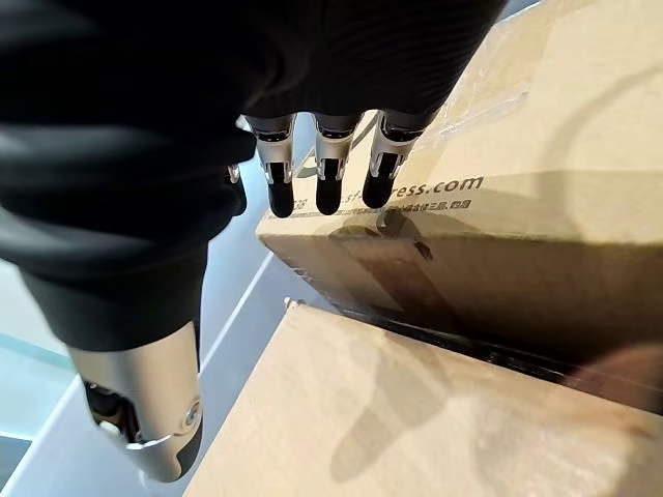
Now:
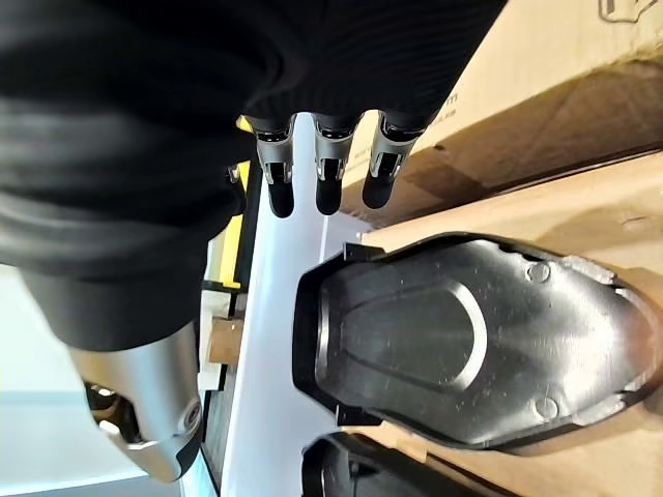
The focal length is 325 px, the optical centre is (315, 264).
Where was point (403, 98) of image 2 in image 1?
on the gripper
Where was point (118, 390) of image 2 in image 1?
on the gripper
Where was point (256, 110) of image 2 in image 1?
on the gripper
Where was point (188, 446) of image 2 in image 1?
on the gripper
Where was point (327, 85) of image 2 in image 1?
on the gripper
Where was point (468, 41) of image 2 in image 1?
on the gripper
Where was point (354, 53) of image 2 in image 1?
on the gripper
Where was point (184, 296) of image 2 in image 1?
on the gripper
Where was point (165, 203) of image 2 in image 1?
on the gripper
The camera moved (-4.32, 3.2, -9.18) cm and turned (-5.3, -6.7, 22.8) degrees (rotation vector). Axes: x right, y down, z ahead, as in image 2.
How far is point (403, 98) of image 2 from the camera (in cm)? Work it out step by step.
In image 1: it moves with the camera, so can't triangulate
Depth ≈ 8.0 cm
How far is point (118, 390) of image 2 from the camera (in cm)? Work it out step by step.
In image 1: it moves with the camera, so can't triangulate
Depth ≈ 6.5 cm
